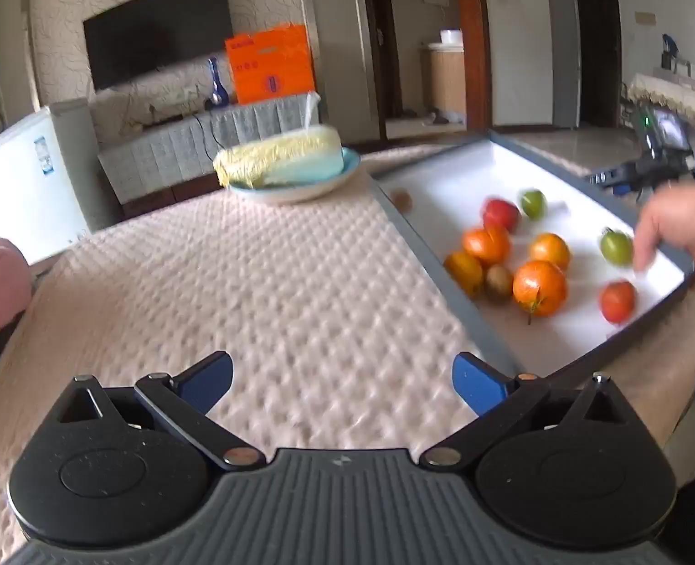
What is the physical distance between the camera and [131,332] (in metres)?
0.271

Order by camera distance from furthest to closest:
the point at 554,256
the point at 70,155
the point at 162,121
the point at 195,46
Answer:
the point at 162,121, the point at 195,46, the point at 70,155, the point at 554,256

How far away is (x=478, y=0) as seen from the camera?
1.742m

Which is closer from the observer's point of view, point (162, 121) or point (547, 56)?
point (162, 121)

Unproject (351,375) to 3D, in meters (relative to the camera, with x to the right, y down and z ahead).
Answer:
(0.003, 0.060, 0.217)

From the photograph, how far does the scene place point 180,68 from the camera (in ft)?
5.104

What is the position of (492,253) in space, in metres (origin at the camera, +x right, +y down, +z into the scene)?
(0.120, -0.024, 0.262)

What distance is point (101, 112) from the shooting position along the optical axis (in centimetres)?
149.9

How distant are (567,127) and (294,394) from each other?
3.734 meters

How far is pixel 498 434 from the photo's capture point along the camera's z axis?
0.209ft

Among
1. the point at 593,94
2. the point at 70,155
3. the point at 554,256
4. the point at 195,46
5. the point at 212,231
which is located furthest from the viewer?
the point at 593,94

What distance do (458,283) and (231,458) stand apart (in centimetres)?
22.5

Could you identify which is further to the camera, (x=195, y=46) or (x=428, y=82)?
(x=428, y=82)

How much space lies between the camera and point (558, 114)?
255.2 cm

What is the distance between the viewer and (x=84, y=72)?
1.291 m

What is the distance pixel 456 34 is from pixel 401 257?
317.4cm

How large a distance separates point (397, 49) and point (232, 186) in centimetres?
336.7

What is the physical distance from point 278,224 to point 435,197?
0.635 feet

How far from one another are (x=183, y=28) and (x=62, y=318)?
6.338 feet

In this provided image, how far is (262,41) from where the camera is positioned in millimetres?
1299

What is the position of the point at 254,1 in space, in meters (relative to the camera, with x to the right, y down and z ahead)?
(-0.554, -1.678, 1.460)

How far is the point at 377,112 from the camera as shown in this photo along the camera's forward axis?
2.081m
